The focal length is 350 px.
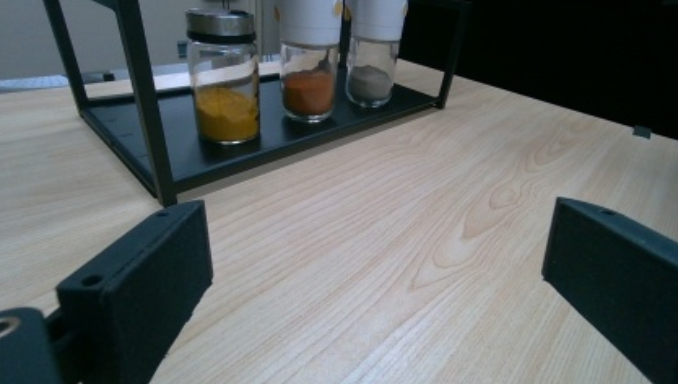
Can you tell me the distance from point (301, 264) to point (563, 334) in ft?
0.52

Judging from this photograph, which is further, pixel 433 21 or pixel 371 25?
pixel 433 21

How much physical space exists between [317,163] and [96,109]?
0.26 m

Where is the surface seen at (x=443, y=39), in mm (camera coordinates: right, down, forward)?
(284, -416, 962)

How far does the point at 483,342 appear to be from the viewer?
0.630 ft

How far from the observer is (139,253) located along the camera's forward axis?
6.5cm

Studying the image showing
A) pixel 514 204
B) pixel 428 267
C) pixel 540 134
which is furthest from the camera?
pixel 540 134

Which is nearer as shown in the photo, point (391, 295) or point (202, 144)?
point (391, 295)

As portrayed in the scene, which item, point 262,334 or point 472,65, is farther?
point 472,65

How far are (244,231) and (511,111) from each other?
538mm

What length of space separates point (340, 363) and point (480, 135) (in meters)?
0.40

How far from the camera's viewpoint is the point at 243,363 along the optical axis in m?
0.16

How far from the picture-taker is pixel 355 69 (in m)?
0.47

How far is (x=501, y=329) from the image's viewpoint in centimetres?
20.1

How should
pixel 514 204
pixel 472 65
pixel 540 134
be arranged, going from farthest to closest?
pixel 472 65
pixel 540 134
pixel 514 204

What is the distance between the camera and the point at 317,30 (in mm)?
368

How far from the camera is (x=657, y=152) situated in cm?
51.2

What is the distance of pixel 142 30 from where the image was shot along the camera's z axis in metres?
0.20

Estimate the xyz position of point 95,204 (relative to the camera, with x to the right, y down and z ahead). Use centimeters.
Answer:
(-17.6, 0.9, 25.3)

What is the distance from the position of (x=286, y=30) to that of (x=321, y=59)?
46 mm

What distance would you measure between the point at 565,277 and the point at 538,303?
0.15m

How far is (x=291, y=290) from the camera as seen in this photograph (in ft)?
0.67

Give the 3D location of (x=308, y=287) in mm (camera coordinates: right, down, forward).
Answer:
(-18, 56, 209)
